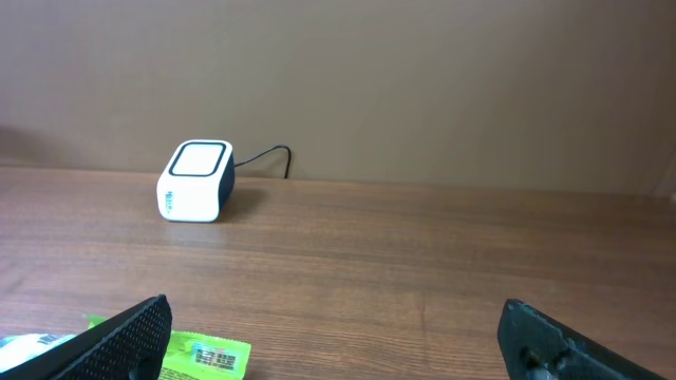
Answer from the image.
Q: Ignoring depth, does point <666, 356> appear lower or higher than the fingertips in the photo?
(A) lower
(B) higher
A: (A) lower
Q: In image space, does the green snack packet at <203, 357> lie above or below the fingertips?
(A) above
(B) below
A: (B) below
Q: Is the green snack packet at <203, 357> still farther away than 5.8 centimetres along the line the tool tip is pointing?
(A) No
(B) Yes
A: (B) Yes
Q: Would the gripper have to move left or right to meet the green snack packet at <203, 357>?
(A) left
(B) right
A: (A) left
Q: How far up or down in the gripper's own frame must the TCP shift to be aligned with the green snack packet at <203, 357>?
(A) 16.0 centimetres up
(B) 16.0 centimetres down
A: (B) 16.0 centimetres down
